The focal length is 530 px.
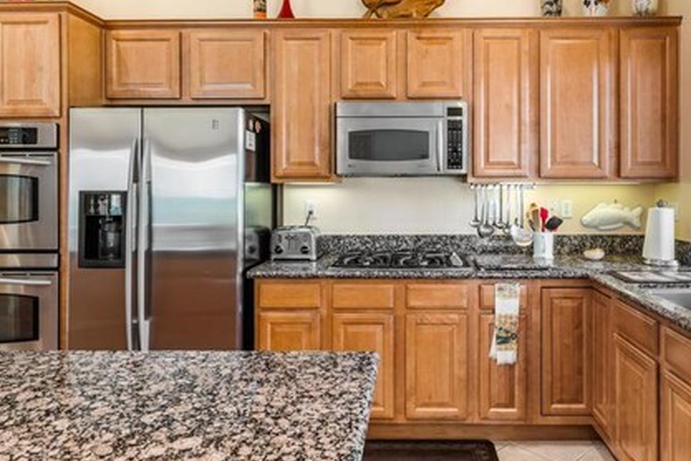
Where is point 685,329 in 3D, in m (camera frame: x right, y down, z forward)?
(1.15, 0.33, 1.69)

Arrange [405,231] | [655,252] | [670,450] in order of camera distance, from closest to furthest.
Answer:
1. [670,450]
2. [655,252]
3. [405,231]

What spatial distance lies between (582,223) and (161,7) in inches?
118

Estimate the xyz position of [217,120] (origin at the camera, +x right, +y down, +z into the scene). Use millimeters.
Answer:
(-620, -552, 2678)

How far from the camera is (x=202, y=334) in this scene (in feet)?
9.10

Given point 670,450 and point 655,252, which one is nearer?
point 670,450

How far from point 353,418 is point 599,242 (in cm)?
270

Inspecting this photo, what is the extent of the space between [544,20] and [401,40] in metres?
0.82

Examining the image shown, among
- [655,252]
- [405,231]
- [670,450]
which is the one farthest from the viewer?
[405,231]

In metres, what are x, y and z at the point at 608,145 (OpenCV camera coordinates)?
(1.51, -0.49, 2.85)

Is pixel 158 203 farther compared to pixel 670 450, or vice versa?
pixel 158 203

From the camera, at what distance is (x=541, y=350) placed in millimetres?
2683

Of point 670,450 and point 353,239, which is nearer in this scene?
point 670,450

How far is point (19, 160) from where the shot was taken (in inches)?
112

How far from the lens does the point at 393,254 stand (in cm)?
321

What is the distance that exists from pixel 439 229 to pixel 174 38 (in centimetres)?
193

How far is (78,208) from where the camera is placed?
2807 mm

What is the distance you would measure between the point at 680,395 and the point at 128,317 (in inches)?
96.3

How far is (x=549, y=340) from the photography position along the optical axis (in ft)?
8.77

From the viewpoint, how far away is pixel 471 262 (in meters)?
2.96

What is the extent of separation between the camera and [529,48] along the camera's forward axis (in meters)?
2.86

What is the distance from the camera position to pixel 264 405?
1.05 m

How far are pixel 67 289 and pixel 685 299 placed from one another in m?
2.93
